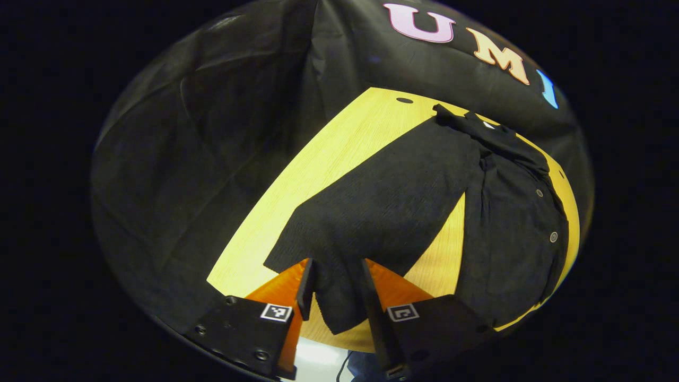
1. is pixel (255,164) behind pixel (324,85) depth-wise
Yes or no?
no
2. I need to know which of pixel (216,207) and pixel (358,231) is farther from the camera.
pixel (216,207)
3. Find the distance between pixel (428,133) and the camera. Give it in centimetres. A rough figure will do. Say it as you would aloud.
twenty-six centimetres
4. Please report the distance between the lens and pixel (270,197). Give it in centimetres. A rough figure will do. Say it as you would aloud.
eighteen centimetres
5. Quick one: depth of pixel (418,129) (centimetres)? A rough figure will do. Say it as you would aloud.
twenty-seven centimetres
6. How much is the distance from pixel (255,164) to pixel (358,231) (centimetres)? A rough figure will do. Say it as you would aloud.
forty-three centimetres
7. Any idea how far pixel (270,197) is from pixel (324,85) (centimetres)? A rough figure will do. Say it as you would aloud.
seventy-three centimetres
